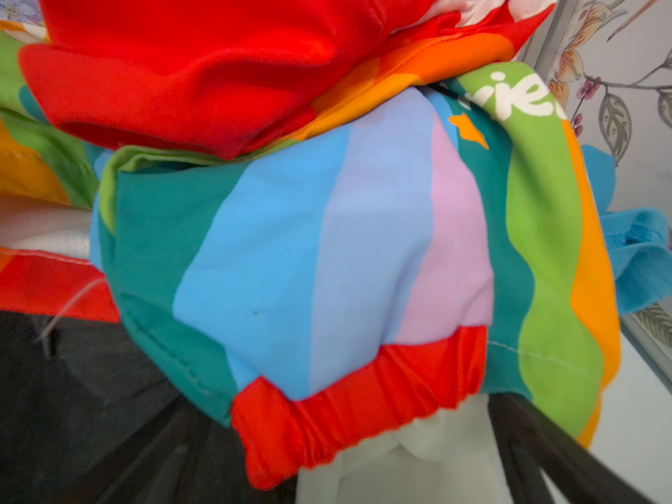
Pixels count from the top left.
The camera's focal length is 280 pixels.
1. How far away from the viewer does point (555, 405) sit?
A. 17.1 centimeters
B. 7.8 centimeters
B.
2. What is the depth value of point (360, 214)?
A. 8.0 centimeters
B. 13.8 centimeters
A.
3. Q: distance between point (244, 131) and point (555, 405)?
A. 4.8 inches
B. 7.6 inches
A.
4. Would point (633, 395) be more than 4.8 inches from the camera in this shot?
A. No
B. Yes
B.
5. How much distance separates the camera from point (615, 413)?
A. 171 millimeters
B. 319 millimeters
A.
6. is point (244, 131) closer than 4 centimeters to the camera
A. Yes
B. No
B.
